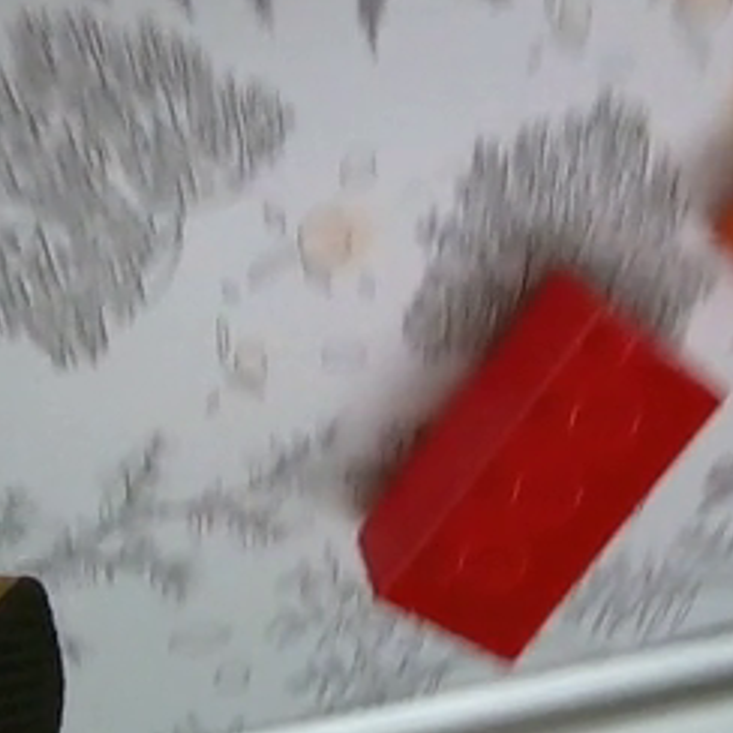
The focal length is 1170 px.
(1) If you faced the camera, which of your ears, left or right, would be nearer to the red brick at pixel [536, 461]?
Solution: left
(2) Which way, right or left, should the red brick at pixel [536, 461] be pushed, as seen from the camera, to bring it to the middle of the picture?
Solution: left
